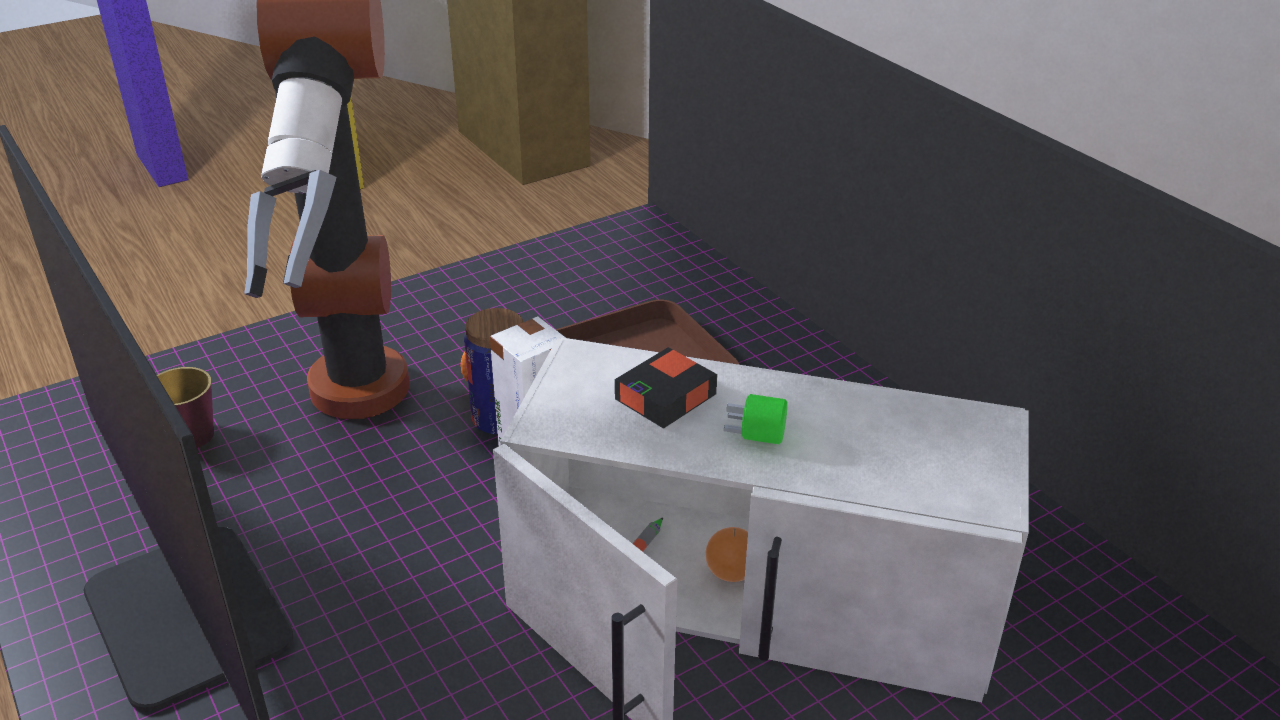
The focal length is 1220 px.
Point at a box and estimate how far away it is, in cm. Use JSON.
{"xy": [665, 387], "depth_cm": 123.3}
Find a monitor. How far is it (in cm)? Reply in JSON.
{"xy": [167, 498], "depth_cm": 104.8}
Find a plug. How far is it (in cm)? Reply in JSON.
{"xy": [759, 418], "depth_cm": 118.0}
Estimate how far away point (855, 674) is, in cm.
124.5
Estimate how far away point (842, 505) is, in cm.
113.2
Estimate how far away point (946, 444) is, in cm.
120.5
